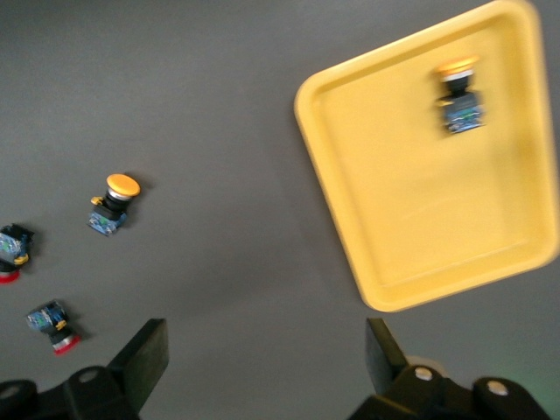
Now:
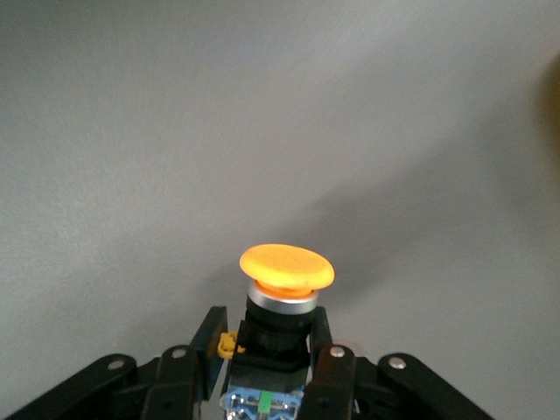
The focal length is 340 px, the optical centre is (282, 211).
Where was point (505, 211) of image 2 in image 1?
[264, 166]
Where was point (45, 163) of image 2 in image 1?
[35, 87]
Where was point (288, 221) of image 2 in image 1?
[151, 145]
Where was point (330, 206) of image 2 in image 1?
[173, 142]
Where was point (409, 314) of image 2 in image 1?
[209, 208]
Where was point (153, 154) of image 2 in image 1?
[88, 95]
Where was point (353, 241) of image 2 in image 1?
[183, 163]
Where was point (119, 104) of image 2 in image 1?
[74, 67]
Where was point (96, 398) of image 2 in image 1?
on the gripper
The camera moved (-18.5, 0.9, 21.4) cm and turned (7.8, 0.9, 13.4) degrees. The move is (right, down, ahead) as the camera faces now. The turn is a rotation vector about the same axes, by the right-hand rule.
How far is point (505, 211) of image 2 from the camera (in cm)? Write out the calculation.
In image 1: (264, 166)
Lens distortion: small
Without the rotation = (264, 166) rotated by (-7.8, -0.9, -13.4) degrees = (254, 218)
Parallax in x = 254 − 505 = -251 px
Pixels from centre = 254 − 282 = -28 px
Depth = (focal length × move right − pixels from centre × move ahead) ÷ parallax = (340 × (-18.5) − (-28) × 21.4) ÷ (-251) = (-6290 − (-599.2)) ÷ (-251) = -5690.8 ÷ (-251) = 22.7 cm
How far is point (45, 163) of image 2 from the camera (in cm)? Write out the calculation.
In image 1: (35, 87)
Lens distortion: small
Without the rotation = (35, 87) rotated by (-7.8, -0.9, -13.4) degrees = (17, 195)
Parallax in y = 195 − 163 = 32 px
Pixels from centre = 195 − 211 = -16 px
Depth = (focal length × move down − pixels from centre × move ahead) ÷ parallax = (340 × 0.9 − (-16) × 21.4) ÷ 32 = (306 − (-342.4)) ÷ 32 = 648.4 ÷ 32 = 20.3 cm
